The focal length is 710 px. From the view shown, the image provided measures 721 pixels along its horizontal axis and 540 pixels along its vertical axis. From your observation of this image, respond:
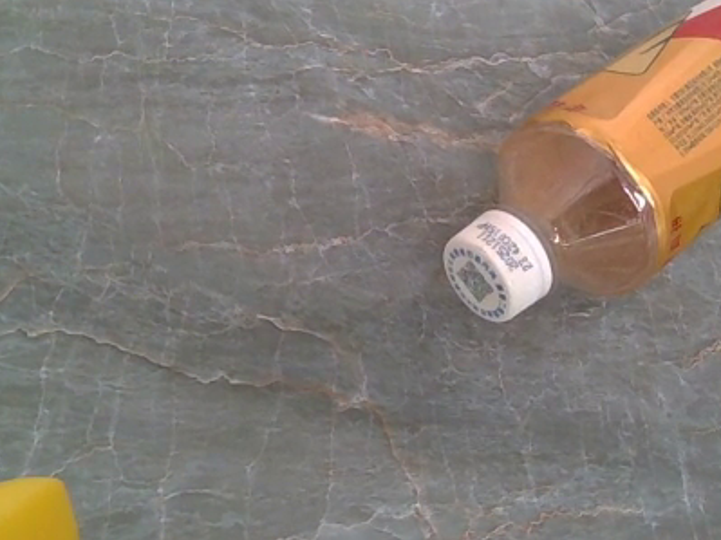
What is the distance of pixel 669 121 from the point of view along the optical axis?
8.12 inches

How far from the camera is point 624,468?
23.0 cm

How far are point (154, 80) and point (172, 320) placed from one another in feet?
0.286

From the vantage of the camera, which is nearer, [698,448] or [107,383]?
[107,383]

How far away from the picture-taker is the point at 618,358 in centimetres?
24.5

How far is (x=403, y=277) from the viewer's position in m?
0.240

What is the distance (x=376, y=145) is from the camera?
0.846 feet

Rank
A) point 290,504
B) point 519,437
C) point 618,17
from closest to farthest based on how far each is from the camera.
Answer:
point 290,504, point 519,437, point 618,17

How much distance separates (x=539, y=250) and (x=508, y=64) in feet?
0.394

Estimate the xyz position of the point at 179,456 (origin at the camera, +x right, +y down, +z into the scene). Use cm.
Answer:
(-5.0, 5.2, 20.3)

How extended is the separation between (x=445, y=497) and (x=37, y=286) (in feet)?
0.443

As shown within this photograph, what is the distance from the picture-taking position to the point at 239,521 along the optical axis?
20.0cm

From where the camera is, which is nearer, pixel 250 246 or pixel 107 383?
pixel 107 383

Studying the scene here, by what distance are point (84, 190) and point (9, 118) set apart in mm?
34

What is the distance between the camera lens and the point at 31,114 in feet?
0.765

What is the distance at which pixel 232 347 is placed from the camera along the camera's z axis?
0.218m

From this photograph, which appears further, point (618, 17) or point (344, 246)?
point (618, 17)

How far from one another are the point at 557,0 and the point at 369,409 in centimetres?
20.6

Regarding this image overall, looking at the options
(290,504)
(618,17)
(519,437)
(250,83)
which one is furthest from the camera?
(618,17)

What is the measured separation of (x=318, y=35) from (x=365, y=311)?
0.112 m

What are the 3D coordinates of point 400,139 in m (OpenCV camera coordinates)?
(0.015, -0.048, 0.261)

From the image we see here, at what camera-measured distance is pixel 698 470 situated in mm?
235

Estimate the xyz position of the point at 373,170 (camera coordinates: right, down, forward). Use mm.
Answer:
(5, -35, 253)
